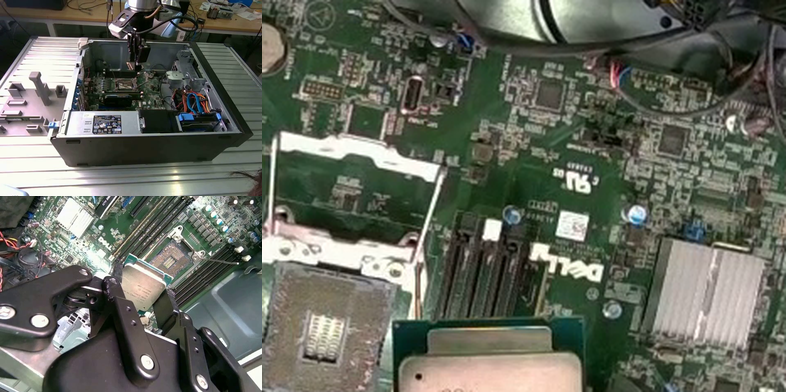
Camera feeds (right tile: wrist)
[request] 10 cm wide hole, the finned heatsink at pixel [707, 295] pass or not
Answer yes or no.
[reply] yes
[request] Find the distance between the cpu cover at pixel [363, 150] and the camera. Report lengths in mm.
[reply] It's roughly 281 mm from the lens.
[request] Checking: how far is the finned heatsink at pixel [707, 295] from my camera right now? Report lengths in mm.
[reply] Depth: 288 mm.
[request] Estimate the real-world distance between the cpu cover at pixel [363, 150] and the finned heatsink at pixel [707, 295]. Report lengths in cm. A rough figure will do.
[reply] Roughly 16 cm in a straight line.
